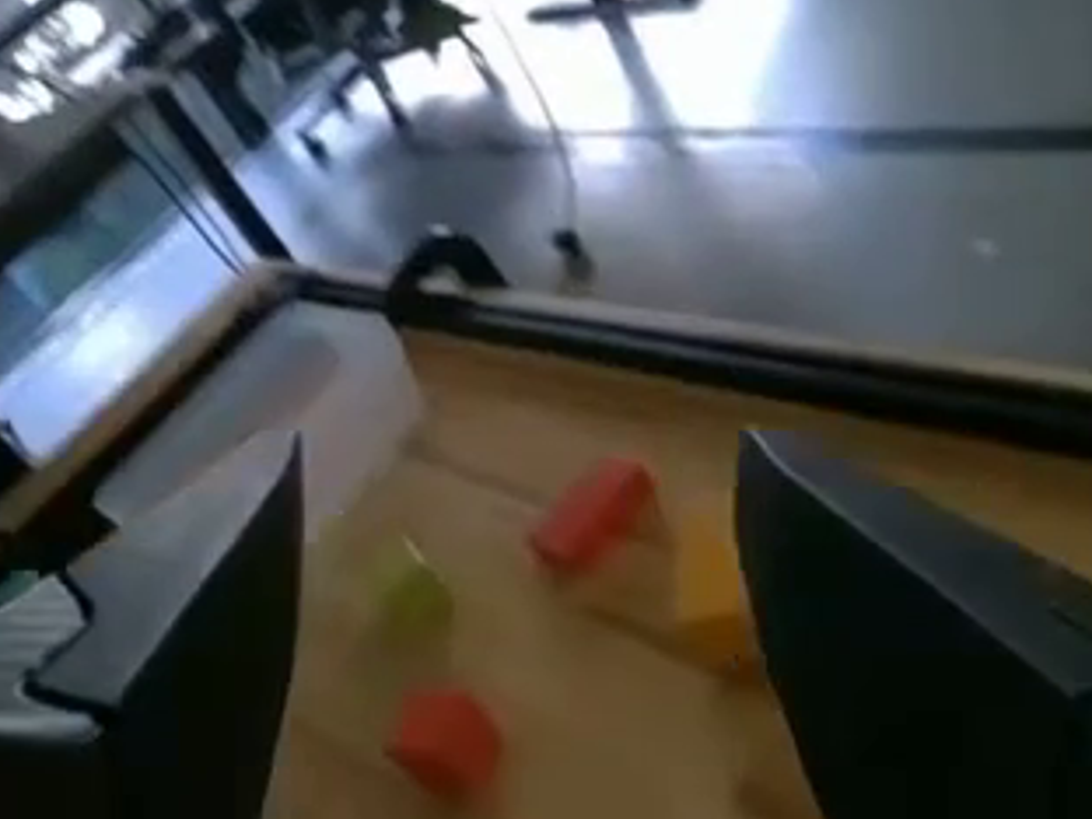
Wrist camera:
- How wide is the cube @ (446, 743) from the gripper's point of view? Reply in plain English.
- 4.4 cm wide.
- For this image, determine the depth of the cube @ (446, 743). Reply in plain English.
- Estimated at 45.8 cm.
